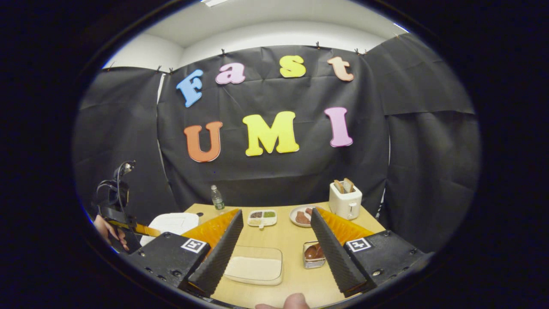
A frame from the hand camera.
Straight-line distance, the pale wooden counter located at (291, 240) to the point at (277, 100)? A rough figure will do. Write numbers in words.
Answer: Nine hundred thirty-four millimetres
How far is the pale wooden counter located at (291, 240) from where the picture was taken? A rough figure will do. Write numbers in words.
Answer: Four hundred eighty-three millimetres
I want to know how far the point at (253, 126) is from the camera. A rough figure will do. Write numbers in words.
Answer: Eight hundred eighty-seven millimetres
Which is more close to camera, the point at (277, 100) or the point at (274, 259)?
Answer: The point at (274, 259)
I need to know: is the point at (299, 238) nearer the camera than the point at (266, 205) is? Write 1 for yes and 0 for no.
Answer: 1
